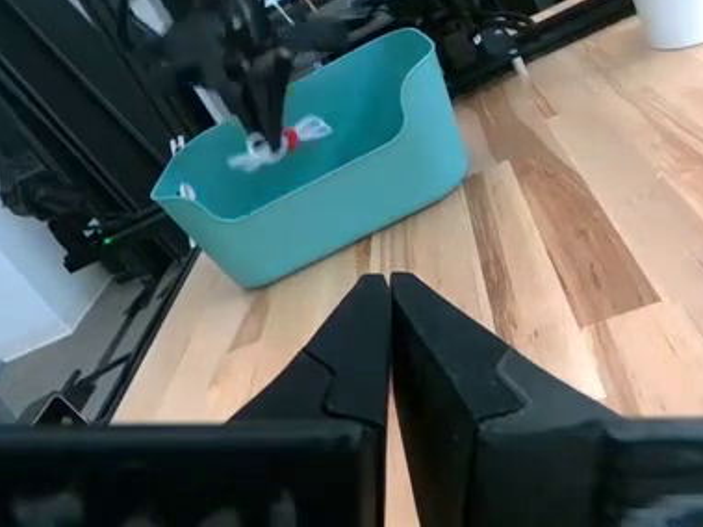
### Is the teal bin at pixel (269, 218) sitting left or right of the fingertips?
Relative to the end effector, the teal bin at pixel (269, 218) falls on the left.

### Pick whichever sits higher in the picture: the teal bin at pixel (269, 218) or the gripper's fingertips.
In the picture, the teal bin at pixel (269, 218) appears higher than the gripper's fingertips.

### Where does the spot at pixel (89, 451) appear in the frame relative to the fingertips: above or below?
In the frame, the spot at pixel (89, 451) is below the fingertips.

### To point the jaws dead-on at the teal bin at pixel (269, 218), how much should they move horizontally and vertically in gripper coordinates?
The alignment correction needed for the teal bin at pixel (269, 218) in the tool frame is 64 millimeters to the left and 134 millimeters down.

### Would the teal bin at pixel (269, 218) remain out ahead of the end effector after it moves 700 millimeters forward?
No.

